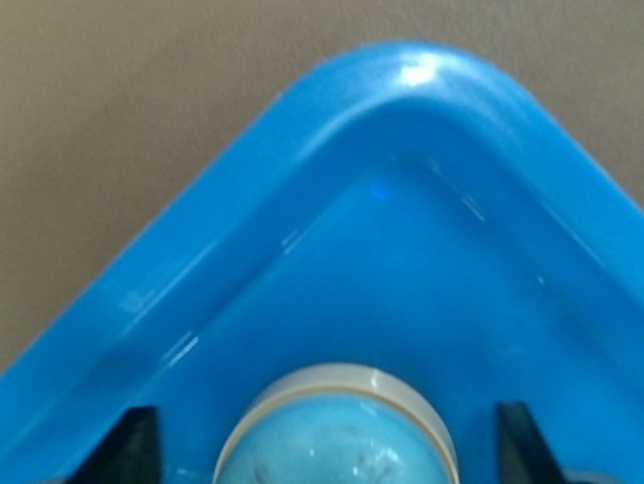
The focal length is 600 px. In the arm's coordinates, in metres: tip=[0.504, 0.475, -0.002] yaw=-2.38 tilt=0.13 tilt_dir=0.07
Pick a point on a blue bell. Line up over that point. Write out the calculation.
Blue bell: pixel (333, 478)
Going straight down, the gripper lands at: (327, 417)
Error right in the picture ≈ 0.006 m
Error up in the picture ≈ -0.001 m
Picture right, in the arm's axes = (cos(yaw), sin(yaw)) = (cos(-2.38), sin(-2.38)) = (-0.724, -0.690)
Picture up, in the arm's axes = (-sin(yaw), cos(yaw)) = (0.690, -0.724)
Move = error right × picture right + error up × picture up = 0.006 × (-0.724, -0.690) + (-0.001) × (0.690, -0.724) = (-0.005, -0.003) m
Target = tip + move = (0.504, 0.475) + (-0.005, -0.003) = (0.499, 0.472) m
Distance to move = √((-0.005)² + (-0.003)²) = 0.006 m
Already lined up (within 0.02 m)? 0.006 < 0.02, so yes
